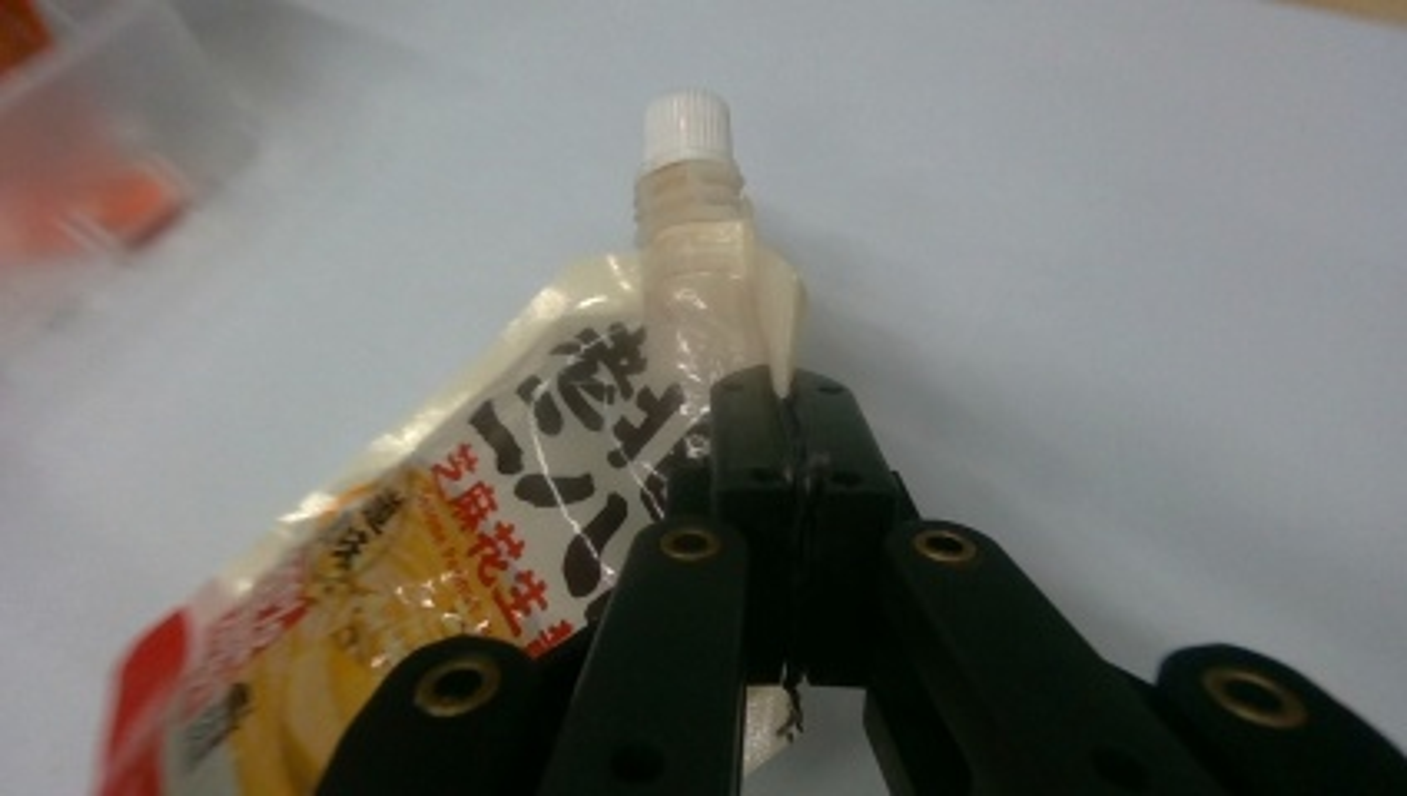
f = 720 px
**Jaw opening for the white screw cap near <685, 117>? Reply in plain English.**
1.5 cm

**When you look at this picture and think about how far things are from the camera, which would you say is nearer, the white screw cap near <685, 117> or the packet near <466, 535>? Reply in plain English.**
I'd say the packet.

